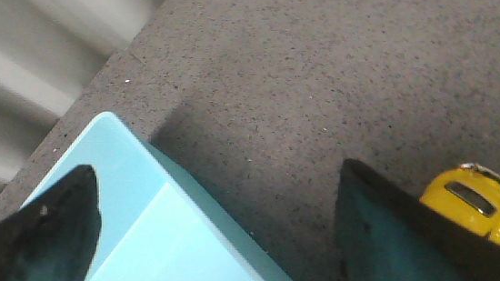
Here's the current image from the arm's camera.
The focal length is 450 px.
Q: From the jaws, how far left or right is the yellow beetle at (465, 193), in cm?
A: From here, 14.4 centimeters right.
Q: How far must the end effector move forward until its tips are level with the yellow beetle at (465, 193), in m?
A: The yellow beetle at (465, 193): 0.118 meters.
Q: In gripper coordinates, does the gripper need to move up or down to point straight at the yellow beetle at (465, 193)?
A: Shift down.
